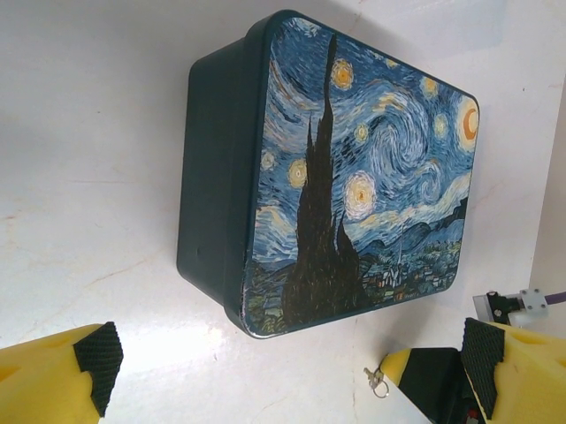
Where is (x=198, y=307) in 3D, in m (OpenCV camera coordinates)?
(-0.050, 0.058, 0.204)

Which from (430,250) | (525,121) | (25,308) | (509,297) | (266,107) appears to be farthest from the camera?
(525,121)

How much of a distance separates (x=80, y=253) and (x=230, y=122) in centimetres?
9.5

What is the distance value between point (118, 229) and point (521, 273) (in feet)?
1.945

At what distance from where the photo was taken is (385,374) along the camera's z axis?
33.7 centimetres

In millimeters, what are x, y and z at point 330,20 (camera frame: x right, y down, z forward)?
(32, -129, 236)

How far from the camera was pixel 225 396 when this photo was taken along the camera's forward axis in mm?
225

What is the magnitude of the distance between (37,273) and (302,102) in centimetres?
13.8

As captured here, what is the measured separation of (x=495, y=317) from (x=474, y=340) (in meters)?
0.246

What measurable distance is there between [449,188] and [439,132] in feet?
0.124

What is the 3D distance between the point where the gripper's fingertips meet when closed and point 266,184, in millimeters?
59

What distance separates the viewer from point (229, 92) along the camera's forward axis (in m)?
0.145

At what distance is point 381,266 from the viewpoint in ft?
0.601

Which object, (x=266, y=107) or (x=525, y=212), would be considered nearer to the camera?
(x=266, y=107)

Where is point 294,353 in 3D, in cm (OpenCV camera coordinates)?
(0.8, 10.7, 25.8)

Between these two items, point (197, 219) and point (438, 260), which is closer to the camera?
point (197, 219)

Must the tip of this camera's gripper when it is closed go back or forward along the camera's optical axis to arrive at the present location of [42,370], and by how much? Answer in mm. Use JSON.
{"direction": "back", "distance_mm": 26}

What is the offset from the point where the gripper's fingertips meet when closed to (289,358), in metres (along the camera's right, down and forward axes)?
(0.003, 0.075, 0.162)

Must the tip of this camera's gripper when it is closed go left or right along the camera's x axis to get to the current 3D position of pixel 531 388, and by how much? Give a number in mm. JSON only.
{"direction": "right", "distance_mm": 48}

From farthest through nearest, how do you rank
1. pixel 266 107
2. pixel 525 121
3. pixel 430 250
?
1. pixel 525 121
2. pixel 430 250
3. pixel 266 107

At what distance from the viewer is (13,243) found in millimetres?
147

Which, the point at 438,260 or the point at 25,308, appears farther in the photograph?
the point at 438,260

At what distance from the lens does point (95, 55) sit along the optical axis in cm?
15.5

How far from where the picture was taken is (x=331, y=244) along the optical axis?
6.21 inches

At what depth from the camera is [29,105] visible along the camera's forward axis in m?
0.144

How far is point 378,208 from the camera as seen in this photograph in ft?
0.574

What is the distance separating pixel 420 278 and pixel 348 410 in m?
0.174
